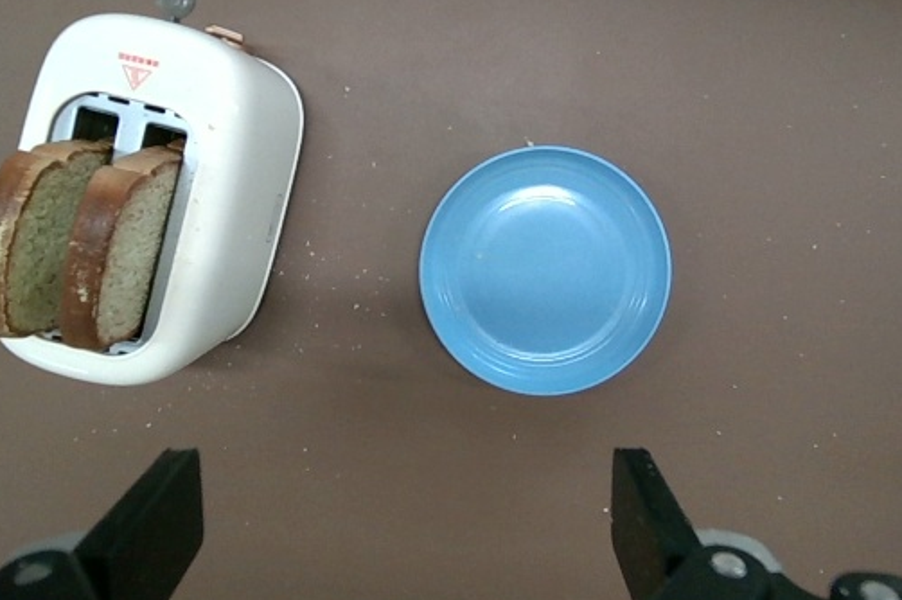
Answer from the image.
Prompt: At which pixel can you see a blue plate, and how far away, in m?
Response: (547, 270), 0.561m

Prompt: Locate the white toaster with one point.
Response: (241, 166)

